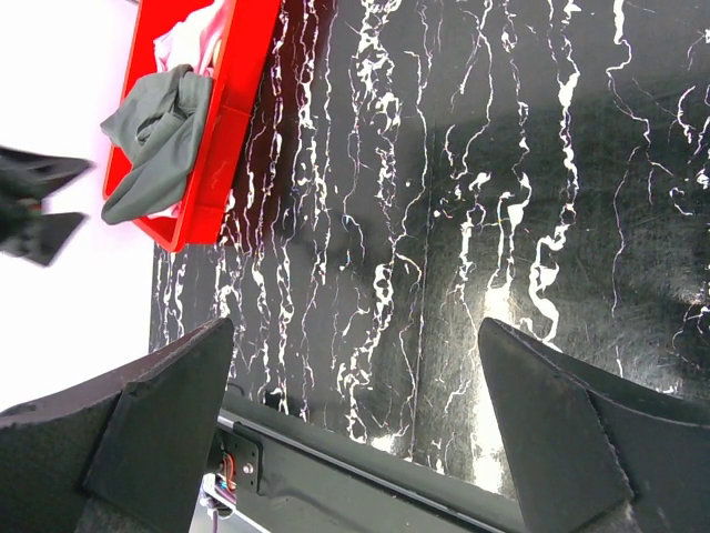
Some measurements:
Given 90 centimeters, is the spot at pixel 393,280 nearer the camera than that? Yes.
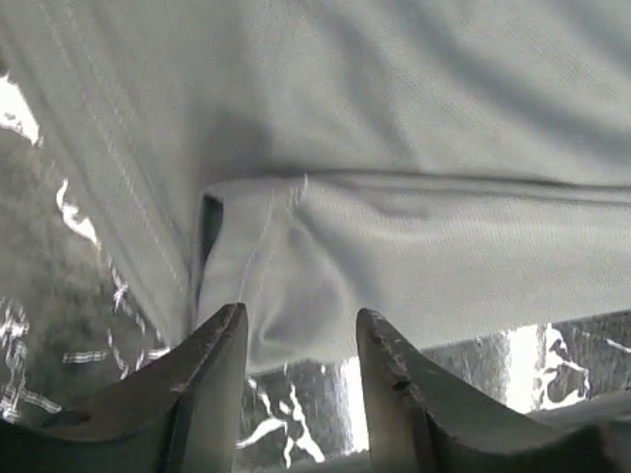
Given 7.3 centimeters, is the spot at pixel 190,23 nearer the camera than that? No.
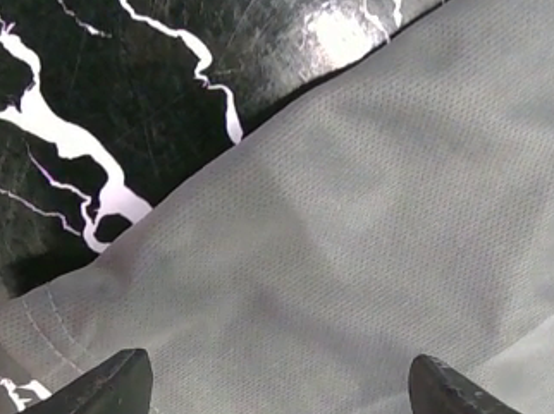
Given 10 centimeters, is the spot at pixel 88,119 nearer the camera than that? No.
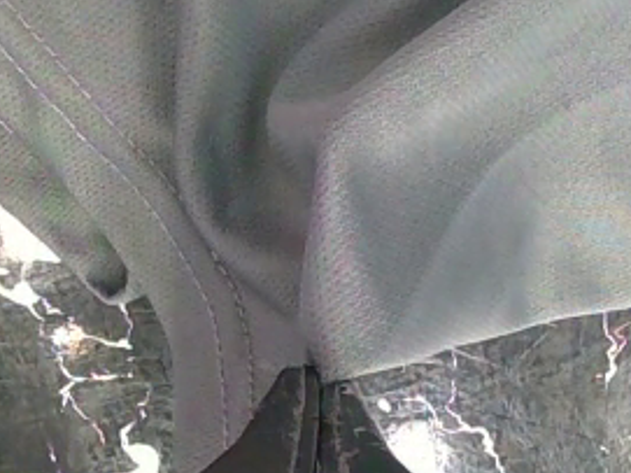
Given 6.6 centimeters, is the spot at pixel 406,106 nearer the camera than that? No.
